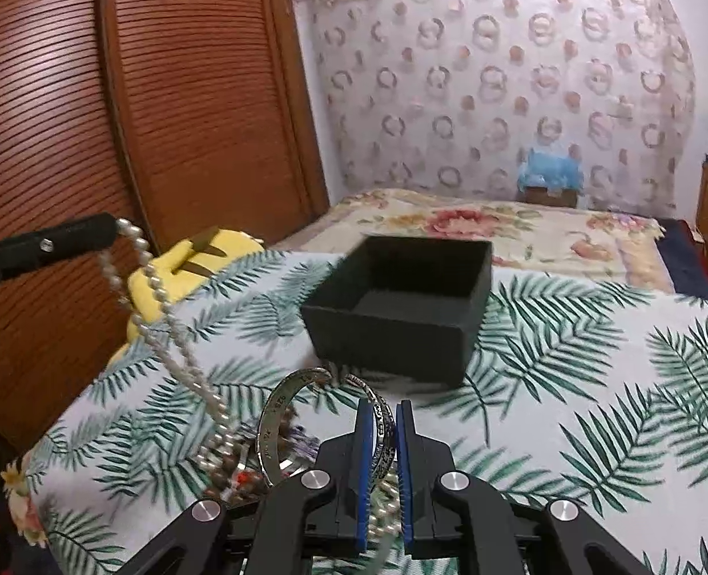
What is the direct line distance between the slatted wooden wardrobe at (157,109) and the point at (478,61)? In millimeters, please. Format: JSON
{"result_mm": 1682}

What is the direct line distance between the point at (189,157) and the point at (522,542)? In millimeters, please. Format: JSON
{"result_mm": 1155}

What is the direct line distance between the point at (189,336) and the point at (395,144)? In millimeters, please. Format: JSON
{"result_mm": 2062}

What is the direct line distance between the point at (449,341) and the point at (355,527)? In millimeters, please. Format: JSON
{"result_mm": 166}

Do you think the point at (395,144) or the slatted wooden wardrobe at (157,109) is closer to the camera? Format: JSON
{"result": "slatted wooden wardrobe at (157,109)"}

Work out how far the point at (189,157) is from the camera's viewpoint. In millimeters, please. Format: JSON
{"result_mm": 958}

